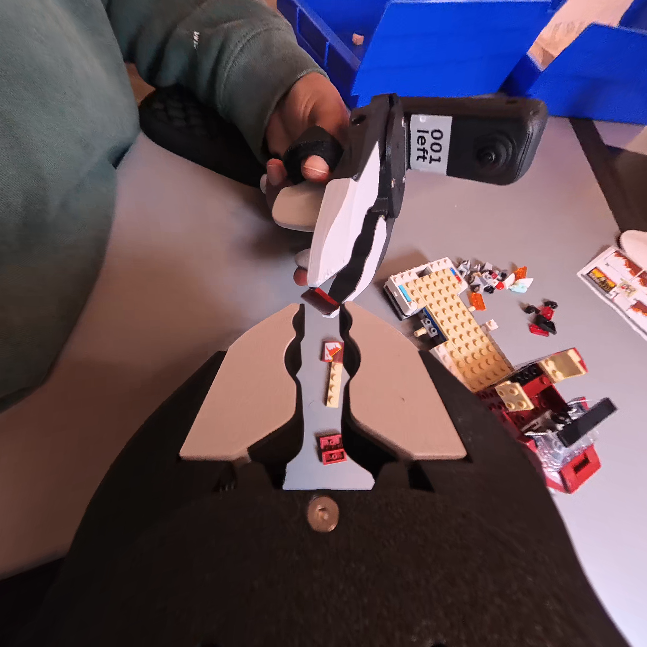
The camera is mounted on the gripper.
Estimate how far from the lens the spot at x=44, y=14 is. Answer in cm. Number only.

15.1

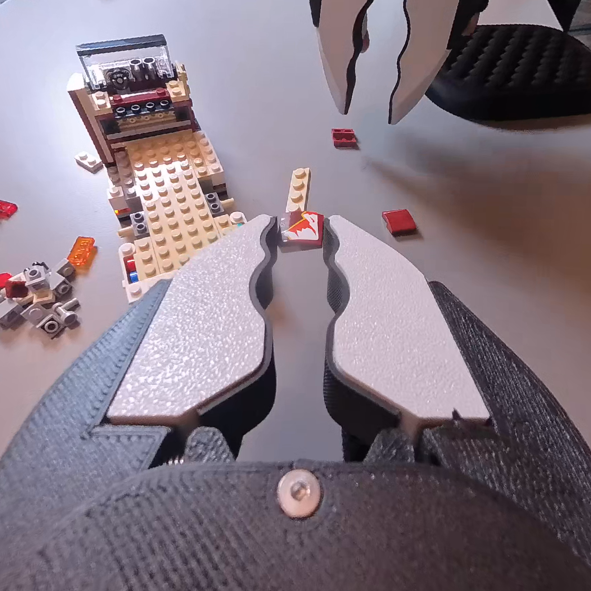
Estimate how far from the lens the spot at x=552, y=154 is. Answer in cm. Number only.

26.0

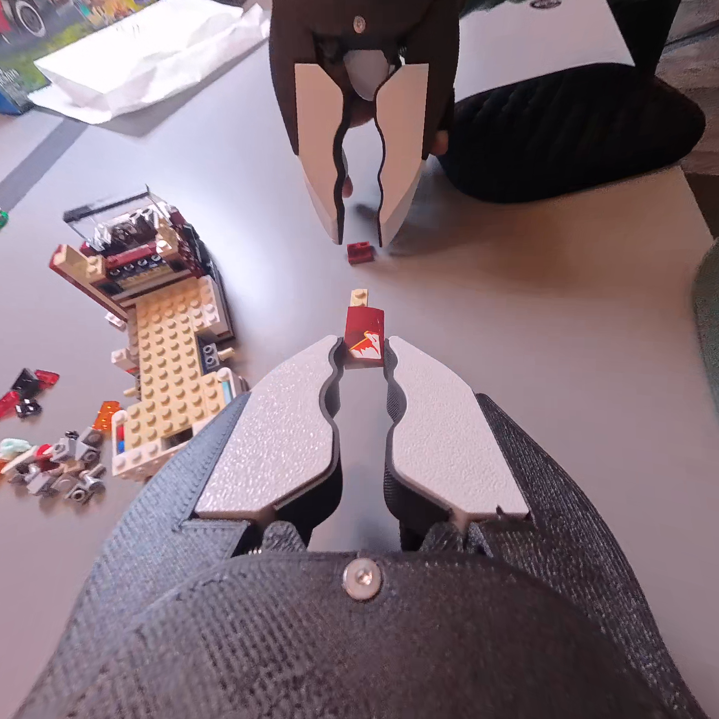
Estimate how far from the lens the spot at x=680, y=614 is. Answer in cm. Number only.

11.7

